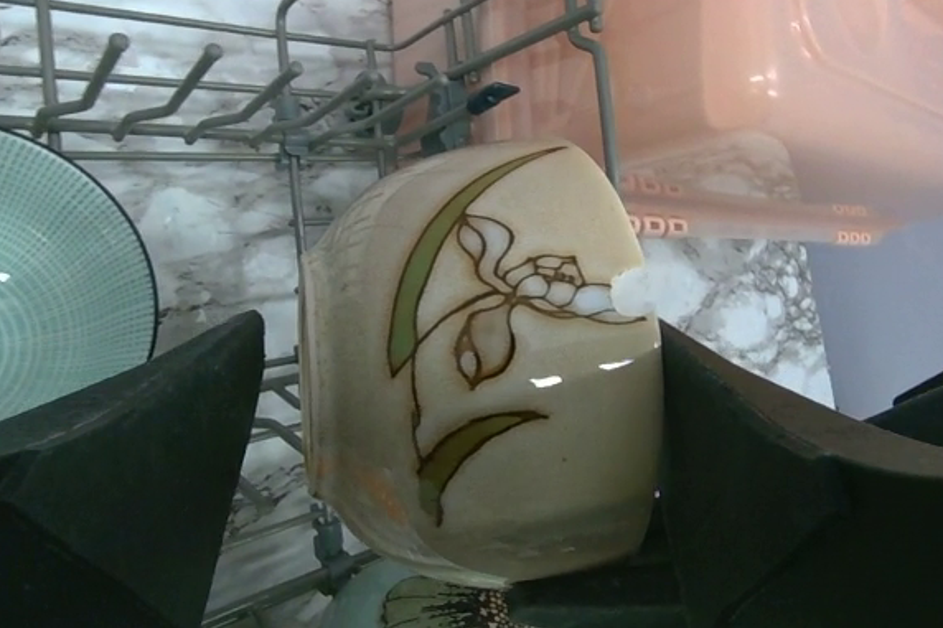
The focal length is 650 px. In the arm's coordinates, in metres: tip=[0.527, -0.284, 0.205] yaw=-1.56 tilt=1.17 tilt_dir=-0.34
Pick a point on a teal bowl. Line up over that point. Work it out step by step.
Teal bowl: pixel (50, 292)
Spot straight below the gripper: (446, 329)
Gap right in the picture ≈ -0.066 m
Gap up in the picture ≈ 0.015 m
Picture right, in the arm's axes = (cos(yaw), sin(yaw)) = (cos(-1.56), sin(-1.56)) = (0.011, -1.000)
Picture up, in the arm's axes = (-sin(yaw), cos(yaw)) = (1.000, 0.011)
Move = gap right × picture right + gap up × picture up = -0.066 × (0.011, -1.000) + 0.015 × (1.000, 0.011) = (0.014, 0.066) m
Goal = tip + move = (0.527, -0.284) + (0.014, 0.066) = (0.541, -0.218) m
Length of the move = √(0.014² + 0.066²) = 0.067 m
Lined up before the move (within 0.02 m)? 0.067 ≥ 0.02, so no
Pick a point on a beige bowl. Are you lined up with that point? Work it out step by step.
Beige bowl: pixel (482, 394)
Spot straight below the gripper: (446, 329)
Gap right in the picture ≈ -0.012 m (measured parallel to the ground, though from here the point appears right of the landing spot)
Gap up in the picture ≈ -0.014 m
Picture right, in the arm's axes = (cos(yaw), sin(yaw)) = (cos(-1.56), sin(-1.56)) = (0.011, -1.000)
Picture up, in the arm's axes = (-sin(yaw), cos(yaw)) = (1.000, 0.011)
Move = gap right × picture right + gap up × picture up = -0.012 × (0.011, -1.000) + (-0.014) × (1.000, 0.011) = (-0.014, 0.012) m
Goal = tip + move = (0.527, -0.284) + (-0.014, 0.012) = (0.513, -0.272) m
Length of the move = √((-0.014)² + 0.012²) = 0.018 m
Lined up (within 0.02 m)? 0.018 < 0.02, so yes
